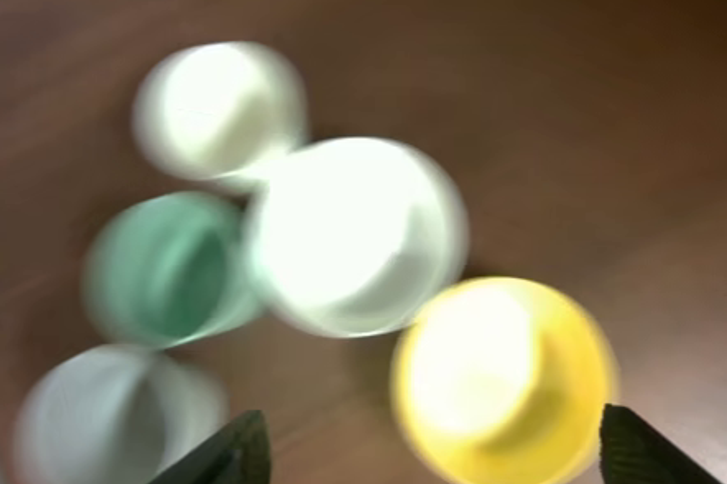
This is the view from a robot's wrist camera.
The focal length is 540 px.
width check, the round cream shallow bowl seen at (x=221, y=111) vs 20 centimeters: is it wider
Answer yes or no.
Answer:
No
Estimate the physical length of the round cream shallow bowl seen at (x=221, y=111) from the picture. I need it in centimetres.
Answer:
Estimated 12.2 centimeters.
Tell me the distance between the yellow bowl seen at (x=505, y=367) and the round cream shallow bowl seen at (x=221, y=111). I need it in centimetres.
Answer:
Around 23.9 centimeters.
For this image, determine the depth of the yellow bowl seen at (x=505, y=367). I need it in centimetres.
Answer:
It's 34.6 centimeters away.
